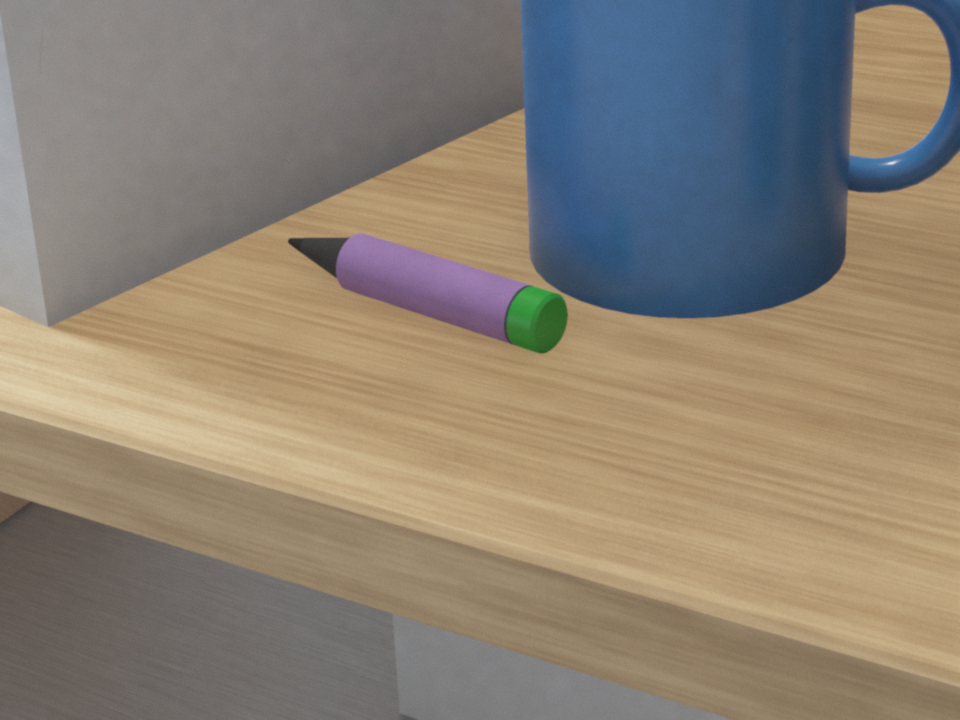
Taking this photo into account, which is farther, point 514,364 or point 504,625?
point 514,364

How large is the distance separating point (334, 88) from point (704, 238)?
14.2 centimetres

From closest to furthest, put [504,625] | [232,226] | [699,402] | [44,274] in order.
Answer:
1. [504,625]
2. [699,402]
3. [44,274]
4. [232,226]

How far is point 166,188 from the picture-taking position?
624 mm

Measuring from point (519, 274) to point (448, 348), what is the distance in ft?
0.157

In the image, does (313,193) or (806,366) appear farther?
(313,193)

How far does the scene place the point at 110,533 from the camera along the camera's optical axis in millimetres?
2202

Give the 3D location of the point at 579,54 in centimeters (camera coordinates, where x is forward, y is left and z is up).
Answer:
(57.1, -2.6, 8.0)

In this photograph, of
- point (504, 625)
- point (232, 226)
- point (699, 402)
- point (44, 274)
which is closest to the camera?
point (504, 625)

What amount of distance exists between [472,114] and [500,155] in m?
0.024

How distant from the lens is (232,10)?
0.624 m

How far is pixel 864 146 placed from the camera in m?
0.695

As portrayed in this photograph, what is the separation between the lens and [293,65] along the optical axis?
64.8 centimetres

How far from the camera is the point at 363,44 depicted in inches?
26.32

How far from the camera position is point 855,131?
27.80 inches

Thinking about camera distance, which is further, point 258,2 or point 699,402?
point 258,2

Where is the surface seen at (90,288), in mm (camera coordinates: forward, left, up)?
(614, 110, 20)

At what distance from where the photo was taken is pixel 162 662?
6.566 ft

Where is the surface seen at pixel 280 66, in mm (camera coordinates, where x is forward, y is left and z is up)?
(644, 59, 87)

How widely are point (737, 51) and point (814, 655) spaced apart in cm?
17.1

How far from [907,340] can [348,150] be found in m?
0.193

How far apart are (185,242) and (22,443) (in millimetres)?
93

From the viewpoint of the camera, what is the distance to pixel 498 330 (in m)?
0.578
